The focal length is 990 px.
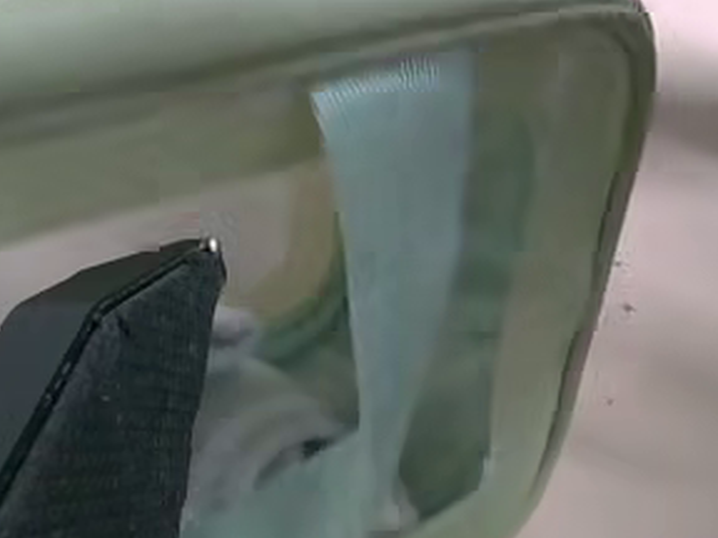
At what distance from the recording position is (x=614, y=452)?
0.867 ft

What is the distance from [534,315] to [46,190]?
0.102 meters

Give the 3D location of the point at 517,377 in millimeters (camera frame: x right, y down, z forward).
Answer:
(33, 22, 200)

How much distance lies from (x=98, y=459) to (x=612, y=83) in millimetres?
114

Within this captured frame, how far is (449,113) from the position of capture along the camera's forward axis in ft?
0.490

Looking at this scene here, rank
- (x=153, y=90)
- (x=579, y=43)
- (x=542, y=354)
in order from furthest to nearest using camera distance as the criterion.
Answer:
(x=542, y=354)
(x=579, y=43)
(x=153, y=90)

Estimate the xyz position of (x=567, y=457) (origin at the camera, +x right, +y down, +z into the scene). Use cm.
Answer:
(5.6, 5.0, 26.2)

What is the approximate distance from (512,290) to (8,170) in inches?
3.86

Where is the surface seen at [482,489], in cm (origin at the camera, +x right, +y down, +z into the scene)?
(2.8, 4.8, 21.8)

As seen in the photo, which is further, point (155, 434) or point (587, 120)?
point (587, 120)

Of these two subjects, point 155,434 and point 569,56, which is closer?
point 155,434

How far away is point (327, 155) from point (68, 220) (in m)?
0.037

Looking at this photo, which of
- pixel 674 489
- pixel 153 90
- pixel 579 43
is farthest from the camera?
pixel 674 489

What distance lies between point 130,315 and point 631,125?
112 millimetres

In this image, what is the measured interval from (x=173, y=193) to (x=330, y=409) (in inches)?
2.83

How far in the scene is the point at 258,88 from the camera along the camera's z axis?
0.412 ft

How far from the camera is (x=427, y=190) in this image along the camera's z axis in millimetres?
158

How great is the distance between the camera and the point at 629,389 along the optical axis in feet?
0.920

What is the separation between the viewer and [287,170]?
0.153 metres

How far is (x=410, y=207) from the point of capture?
15.7 cm

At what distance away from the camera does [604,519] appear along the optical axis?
0.250 meters

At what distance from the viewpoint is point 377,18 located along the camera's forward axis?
130mm

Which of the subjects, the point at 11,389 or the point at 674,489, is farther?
the point at 674,489
